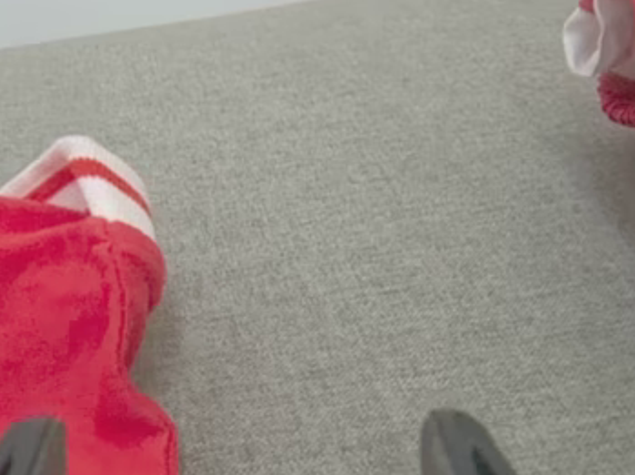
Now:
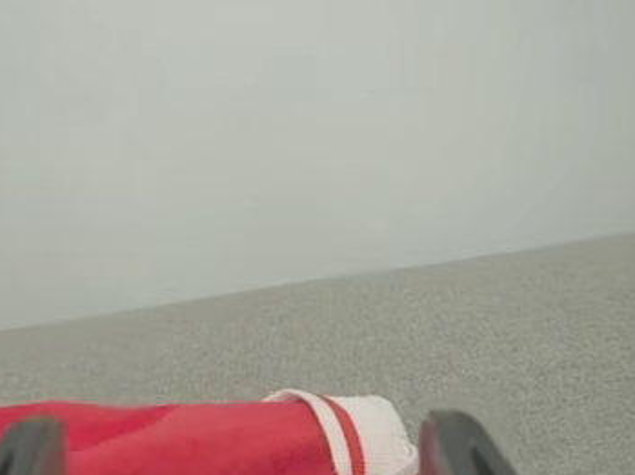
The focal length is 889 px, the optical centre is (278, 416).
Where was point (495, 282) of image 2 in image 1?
[221, 35]
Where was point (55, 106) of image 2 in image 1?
out of view
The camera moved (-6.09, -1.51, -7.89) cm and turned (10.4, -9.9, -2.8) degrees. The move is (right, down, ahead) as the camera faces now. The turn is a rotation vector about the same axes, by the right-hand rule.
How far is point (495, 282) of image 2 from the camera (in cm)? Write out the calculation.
Match in image 1: (221, 35)
Lens distortion: small
Without the rotation = (221, 35) rotated by (-10.4, 9.9, 2.8) degrees = (388, 214)
Disparity in x = 388 − 495 = -107 px
Pixels from centre = 388 − 278 = 110 px
Depth = (focal length × move right − pixels from centre × move ahead) / disparity = (889 × (-6.09) − 110 × (-7.89)) / (-107) = (-5414.01 − (-867.9)) / (-107) = -4546.11 / (-107) = 42.5 cm
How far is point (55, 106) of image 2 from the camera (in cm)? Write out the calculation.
Match in image 1: out of view, so can't triangulate
Depth by eye ≈ 58.4 cm
